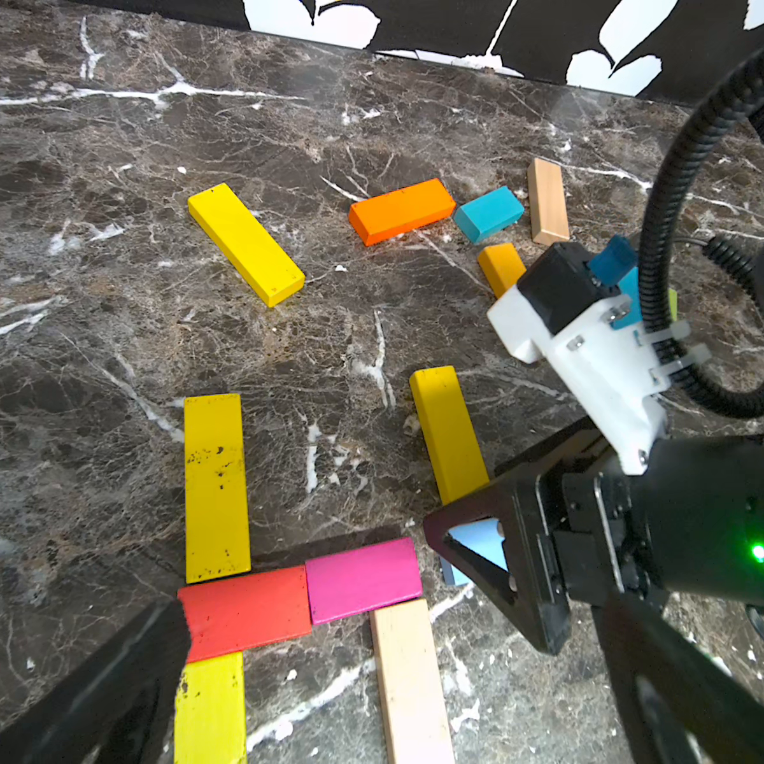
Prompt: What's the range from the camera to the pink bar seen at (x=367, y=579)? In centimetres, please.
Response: about 22.4 centimetres

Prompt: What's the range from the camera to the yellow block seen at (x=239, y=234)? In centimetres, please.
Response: about 29.2 centimetres

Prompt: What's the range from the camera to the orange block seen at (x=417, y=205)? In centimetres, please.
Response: about 35.0 centimetres

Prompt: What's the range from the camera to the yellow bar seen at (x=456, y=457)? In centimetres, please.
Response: about 26.6 centimetres

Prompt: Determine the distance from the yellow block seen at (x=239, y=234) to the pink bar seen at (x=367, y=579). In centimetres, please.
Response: about 22.0 centimetres

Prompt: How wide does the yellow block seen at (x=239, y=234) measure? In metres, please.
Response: about 0.032 metres

